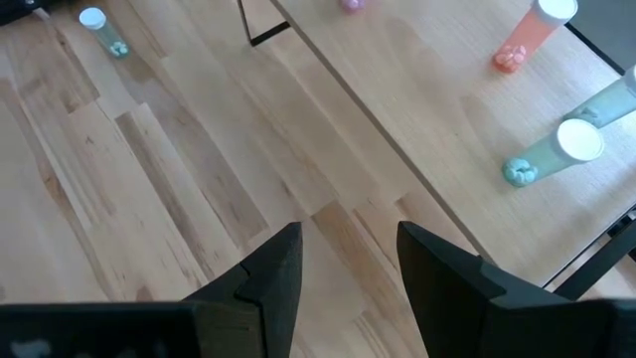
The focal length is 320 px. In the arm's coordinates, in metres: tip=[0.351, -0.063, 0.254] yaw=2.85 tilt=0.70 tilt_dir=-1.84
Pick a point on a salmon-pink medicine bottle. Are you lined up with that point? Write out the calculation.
Salmon-pink medicine bottle: at (538, 20)
Going straight down, the gripper lands at: (336, 273)
Offset right in the image ≈ 0.132 m
Offset up in the image ≈ 0.152 m
Image right, in the arm's axes = (cos(yaw), sin(yaw)) = (cos(2.85), sin(2.85)) = (-0.958, 0.287)
Image up, in the arm's axes = (-sin(yaw), cos(yaw)) = (-0.287, -0.958)
Move = offset right * image right + offset up * image up = 0.132 * (-0.958, 0.287) + 0.152 * (-0.287, -0.958) = (-0.170, -0.108) m
Goal = tip + move = (0.351, -0.063) + (-0.170, -0.108) = (0.181, -0.171) m
Length of the move = sqrt((-0.170)^2 + (-0.108)^2) = 0.201 m
Lined up (within 0.02 m)? 0.201 >= 0.02, so no
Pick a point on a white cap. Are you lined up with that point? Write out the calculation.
White cap: at (91, 16)
Going straight down, the gripper lands at: (336, 273)
Offset right in the image ≈ -0.292 m
Offset up in the image ≈ 0.286 m
Image right, in the arm's axes = (cos(yaw), sin(yaw)) = (cos(2.85), sin(2.85)) = (-0.958, 0.287)
Image up, in the arm's axes = (-sin(yaw), cos(yaw)) = (-0.287, -0.958)
Move = offset right * image right + offset up * image up = -0.292 * (-0.958, 0.287) + 0.286 * (-0.287, -0.958) = (0.198, -0.358) m
Goal = tip + move = (0.351, -0.063) + (0.198, -0.358) = (0.549, -0.421) m
Length of the move = sqrt(0.198^2 + (-0.358)^2) = 0.409 m
Lined up (within 0.02 m)? 0.409 >= 0.02, so no
